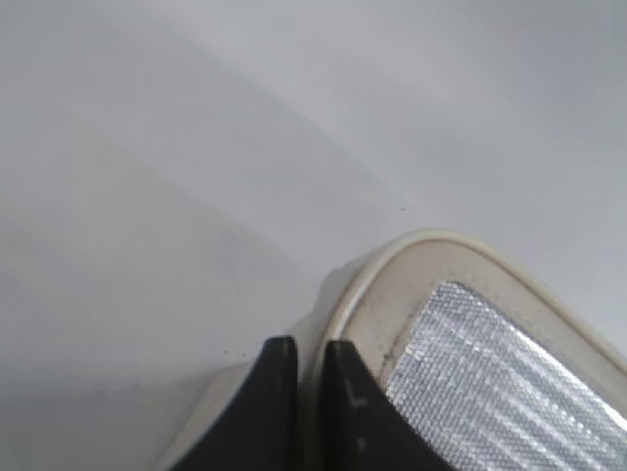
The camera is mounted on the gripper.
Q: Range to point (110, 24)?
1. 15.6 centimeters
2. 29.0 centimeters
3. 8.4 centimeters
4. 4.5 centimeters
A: 2
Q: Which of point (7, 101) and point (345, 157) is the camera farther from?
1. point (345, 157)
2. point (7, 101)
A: 1
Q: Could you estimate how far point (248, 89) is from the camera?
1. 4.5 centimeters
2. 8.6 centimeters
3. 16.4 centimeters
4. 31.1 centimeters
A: 4
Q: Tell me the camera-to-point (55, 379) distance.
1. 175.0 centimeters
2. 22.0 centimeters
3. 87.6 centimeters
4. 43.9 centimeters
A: 2
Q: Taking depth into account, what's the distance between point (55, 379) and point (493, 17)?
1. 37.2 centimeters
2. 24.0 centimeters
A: 1
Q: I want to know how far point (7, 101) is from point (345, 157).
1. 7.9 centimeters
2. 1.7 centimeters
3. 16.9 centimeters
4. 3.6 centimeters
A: 3
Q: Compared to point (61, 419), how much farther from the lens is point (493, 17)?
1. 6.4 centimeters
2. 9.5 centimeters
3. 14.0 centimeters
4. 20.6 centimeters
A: 4
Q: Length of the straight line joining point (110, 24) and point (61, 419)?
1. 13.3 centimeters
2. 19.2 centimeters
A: 2
